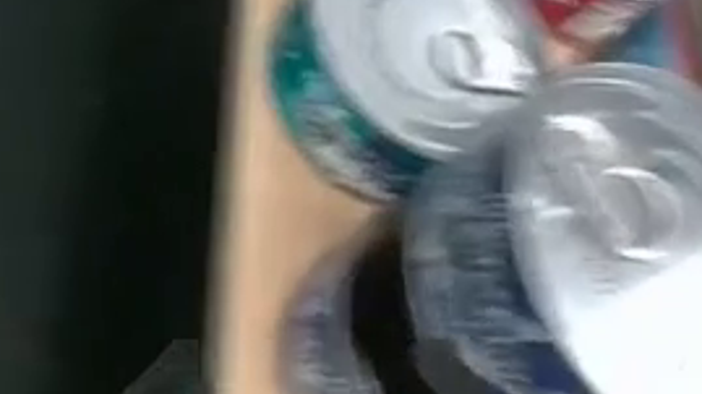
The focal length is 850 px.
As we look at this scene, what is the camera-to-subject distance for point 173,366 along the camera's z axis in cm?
9.3

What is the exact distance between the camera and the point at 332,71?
234 mm

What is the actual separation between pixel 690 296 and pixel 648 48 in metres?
0.102

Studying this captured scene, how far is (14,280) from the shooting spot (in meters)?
0.340

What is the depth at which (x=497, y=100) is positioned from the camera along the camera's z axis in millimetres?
265

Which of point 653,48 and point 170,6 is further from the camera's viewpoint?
point 170,6

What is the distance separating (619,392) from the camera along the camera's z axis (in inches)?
5.87

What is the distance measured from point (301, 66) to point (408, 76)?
31 mm

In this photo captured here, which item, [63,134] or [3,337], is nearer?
[3,337]

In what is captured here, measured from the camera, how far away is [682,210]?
18.3cm

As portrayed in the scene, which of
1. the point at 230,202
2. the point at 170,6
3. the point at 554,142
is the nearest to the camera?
the point at 554,142

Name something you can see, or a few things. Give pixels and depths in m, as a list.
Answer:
- cans (632, 272): 0.167 m

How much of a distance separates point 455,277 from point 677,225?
4.9 cm

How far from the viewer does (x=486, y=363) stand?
16.0cm

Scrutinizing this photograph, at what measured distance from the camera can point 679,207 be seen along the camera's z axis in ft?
0.601

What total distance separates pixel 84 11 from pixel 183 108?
6.9cm

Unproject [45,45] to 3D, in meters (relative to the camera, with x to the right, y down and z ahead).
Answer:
(-0.146, -0.072, 0.393)

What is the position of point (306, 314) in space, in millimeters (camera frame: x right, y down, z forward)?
(-12, 30, 215)
